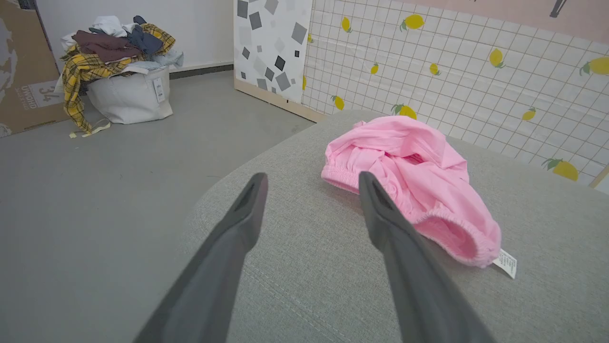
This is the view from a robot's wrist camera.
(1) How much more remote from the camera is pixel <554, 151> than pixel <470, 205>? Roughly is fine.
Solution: Roughly 54 centimetres
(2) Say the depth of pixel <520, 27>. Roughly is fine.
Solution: Roughly 70 centimetres
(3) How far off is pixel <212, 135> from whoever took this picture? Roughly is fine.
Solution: Roughly 110 centimetres
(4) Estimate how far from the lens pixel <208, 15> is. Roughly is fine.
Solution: Roughly 159 centimetres
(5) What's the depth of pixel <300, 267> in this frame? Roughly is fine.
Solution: Roughly 23 centimetres
